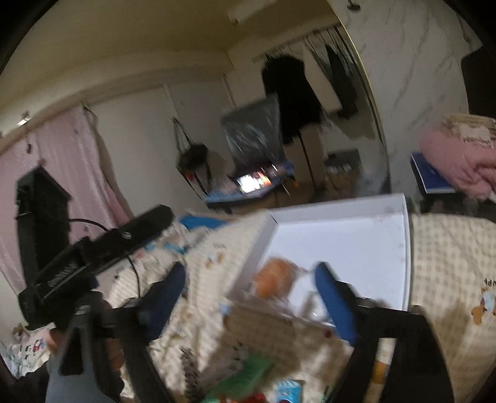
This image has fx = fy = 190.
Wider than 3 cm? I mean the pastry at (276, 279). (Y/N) Y
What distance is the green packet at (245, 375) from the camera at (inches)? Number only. 7.3
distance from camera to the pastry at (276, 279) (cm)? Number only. 26.0
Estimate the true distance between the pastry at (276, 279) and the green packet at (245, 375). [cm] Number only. 14.9
